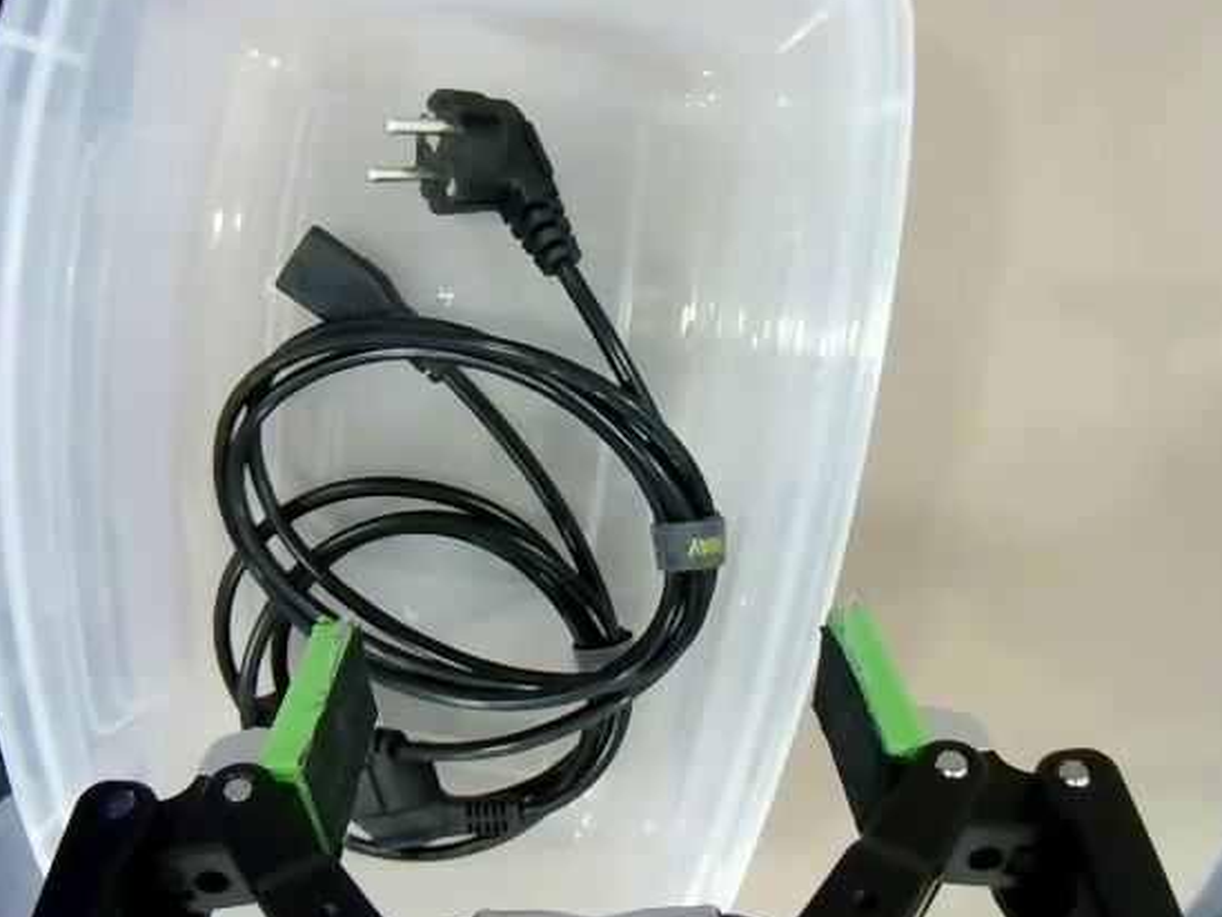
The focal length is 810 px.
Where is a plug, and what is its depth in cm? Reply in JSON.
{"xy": [479, 159], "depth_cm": 20.7}
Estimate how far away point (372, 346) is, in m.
0.222
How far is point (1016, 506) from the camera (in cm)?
28.3
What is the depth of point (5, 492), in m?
0.170
